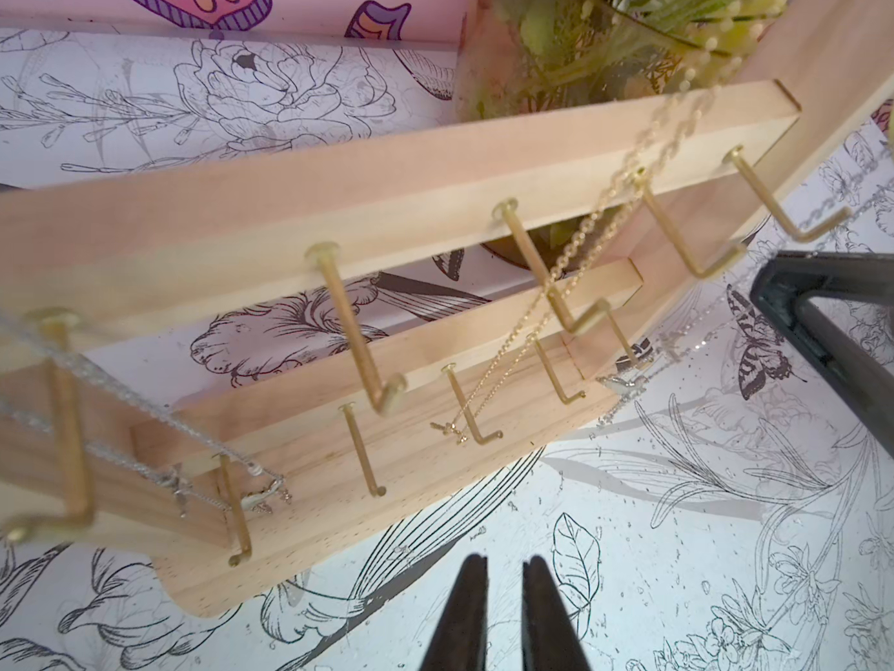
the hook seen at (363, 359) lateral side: left
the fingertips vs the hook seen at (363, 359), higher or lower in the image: lower
